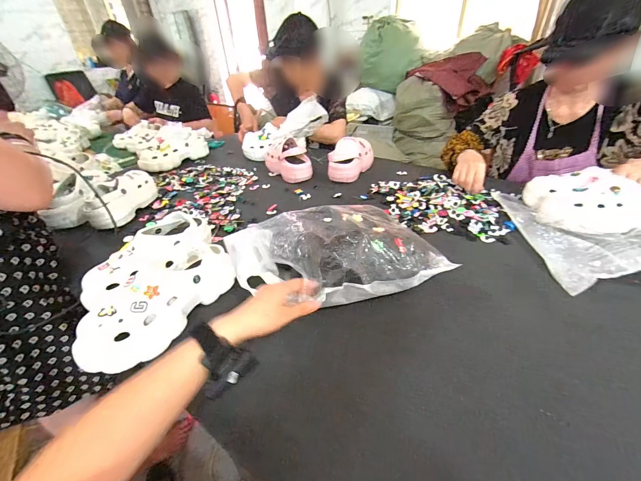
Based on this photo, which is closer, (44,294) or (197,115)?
(44,294)

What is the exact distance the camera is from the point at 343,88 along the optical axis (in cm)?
129.7

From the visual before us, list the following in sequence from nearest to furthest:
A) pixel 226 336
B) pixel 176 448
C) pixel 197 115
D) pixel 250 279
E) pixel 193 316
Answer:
pixel 226 336 < pixel 193 316 < pixel 250 279 < pixel 176 448 < pixel 197 115

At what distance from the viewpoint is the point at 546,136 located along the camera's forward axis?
2.938ft

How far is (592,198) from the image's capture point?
60.7 cm

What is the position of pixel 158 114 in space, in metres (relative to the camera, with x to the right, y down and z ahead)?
(-1.080, -0.838, 1.909)

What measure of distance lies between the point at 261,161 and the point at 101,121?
1.713 m

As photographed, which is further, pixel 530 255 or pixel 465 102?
pixel 465 102

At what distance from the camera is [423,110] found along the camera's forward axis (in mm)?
2332

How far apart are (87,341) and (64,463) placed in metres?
0.217

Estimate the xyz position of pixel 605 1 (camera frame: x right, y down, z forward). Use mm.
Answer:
(641, -539, 645)

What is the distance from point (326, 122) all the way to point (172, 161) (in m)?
0.638

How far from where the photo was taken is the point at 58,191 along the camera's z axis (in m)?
0.831

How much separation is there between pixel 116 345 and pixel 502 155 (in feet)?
3.924

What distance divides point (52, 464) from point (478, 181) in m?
0.937

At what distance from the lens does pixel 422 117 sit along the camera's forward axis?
238.7 centimetres

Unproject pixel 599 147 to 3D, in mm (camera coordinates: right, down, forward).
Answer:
(823, -275, 845)

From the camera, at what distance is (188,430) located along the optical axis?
41.26 inches

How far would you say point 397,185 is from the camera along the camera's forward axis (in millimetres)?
896

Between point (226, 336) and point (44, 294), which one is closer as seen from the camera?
point (226, 336)

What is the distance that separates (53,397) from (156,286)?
0.459 metres

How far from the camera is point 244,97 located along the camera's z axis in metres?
1.340

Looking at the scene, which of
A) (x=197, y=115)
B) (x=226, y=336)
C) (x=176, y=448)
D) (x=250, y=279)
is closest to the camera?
(x=226, y=336)
